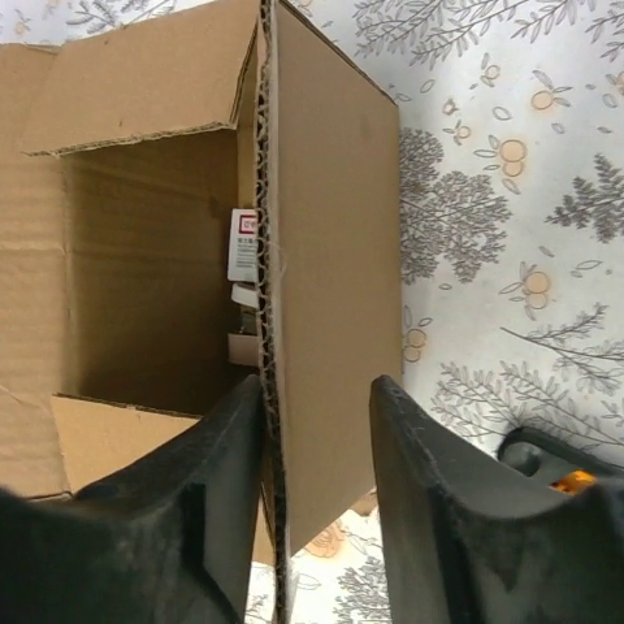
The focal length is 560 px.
To line up with the box at (199, 113), the gripper must shift left.
From the viewpoint of this photo, the box at (199, 113) is 16.2 centimetres away.
